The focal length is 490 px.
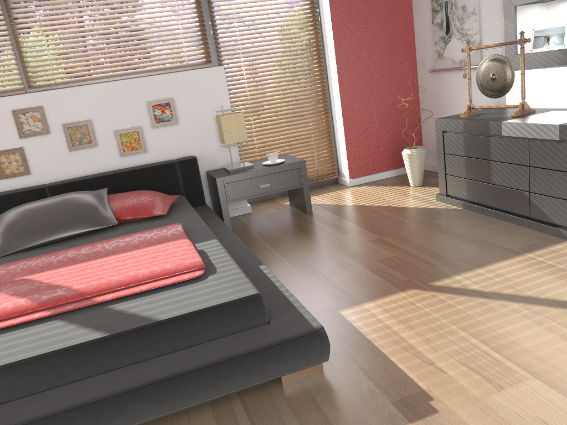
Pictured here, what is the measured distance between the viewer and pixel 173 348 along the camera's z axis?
1722mm

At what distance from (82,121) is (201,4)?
1356 millimetres

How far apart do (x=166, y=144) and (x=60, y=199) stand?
102cm

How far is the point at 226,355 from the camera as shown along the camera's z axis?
1.65 meters

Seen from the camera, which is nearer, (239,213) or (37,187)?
(37,187)

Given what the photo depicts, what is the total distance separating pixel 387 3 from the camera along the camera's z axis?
4.26 meters

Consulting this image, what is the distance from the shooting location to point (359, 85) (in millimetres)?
4334

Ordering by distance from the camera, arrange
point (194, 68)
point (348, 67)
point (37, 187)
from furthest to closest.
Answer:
point (348, 67), point (194, 68), point (37, 187)

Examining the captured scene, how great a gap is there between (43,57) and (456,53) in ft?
10.5

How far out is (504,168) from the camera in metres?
2.96

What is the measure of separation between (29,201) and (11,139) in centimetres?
47

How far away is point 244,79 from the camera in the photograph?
423cm

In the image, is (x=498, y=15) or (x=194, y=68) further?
(x=194, y=68)

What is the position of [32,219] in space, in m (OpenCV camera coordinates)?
(-1.47, 0.04, 2.89)

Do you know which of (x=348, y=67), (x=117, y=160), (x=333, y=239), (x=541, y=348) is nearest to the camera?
(x=541, y=348)

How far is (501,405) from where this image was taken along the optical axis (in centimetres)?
149

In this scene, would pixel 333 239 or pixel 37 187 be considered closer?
pixel 333 239

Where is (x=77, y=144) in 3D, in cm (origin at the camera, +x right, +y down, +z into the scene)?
(-151, -50, 360)

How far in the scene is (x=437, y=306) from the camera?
2.13 m

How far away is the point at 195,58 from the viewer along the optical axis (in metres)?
4.01

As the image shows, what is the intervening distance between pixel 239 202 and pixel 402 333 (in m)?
2.36

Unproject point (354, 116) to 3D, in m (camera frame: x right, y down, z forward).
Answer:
(0.63, -0.86, 4.38)

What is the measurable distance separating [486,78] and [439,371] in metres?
2.21
